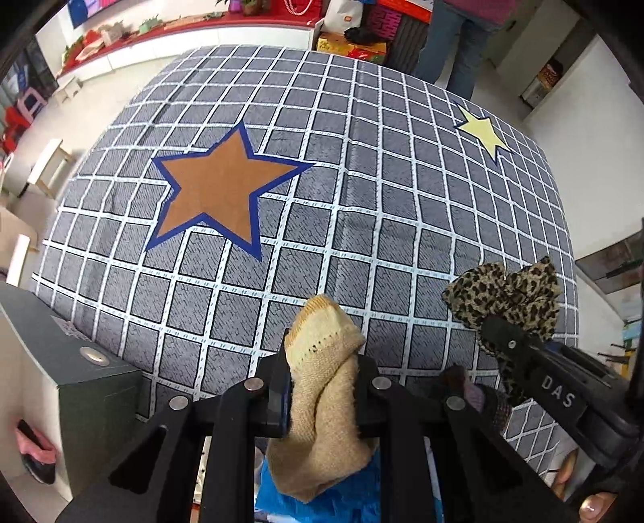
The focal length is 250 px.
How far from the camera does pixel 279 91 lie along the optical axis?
23.9 centimetres

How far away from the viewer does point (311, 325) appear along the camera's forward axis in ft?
0.302

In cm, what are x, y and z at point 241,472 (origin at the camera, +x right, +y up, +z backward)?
(-1.7, -4.4, -4.1)

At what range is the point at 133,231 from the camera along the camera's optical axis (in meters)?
0.178

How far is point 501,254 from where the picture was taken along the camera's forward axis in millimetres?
218

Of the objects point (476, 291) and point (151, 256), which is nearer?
point (476, 291)

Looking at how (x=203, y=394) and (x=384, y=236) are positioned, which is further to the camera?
(x=384, y=236)

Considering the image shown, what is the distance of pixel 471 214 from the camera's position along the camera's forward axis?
22.5cm

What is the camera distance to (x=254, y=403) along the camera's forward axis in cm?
7.0

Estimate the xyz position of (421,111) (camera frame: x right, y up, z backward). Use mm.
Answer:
(143, 223, -261)

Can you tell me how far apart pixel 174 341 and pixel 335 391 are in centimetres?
14.4

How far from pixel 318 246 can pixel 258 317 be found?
0.236 feet

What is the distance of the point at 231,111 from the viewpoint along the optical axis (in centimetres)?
22.3

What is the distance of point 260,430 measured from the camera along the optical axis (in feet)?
0.213

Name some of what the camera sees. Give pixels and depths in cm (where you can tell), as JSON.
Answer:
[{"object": "yellow star", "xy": [481, 131], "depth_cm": 27.5}, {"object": "scrunchie", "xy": [507, 298]}, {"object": "beige knitted sock", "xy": [322, 406], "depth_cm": 7.4}, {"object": "dark green box", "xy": [69, 374]}, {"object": "grey checked mat", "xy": [362, 225], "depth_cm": 20.3}]

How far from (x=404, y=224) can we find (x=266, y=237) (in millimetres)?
120

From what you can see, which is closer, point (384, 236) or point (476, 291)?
point (476, 291)

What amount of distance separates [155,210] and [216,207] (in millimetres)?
62
